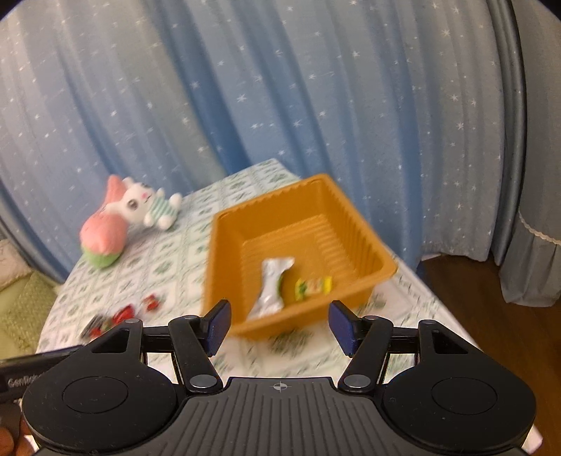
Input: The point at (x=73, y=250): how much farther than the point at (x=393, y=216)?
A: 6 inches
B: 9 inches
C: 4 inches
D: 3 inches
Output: A
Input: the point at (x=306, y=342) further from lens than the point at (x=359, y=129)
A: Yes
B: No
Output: B
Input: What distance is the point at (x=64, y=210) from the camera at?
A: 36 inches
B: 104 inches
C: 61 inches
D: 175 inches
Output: A
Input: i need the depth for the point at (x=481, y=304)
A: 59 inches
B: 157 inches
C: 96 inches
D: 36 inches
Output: D
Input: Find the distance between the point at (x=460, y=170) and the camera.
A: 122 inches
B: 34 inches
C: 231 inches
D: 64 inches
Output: B
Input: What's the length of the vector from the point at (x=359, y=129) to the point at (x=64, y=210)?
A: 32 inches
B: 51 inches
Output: B
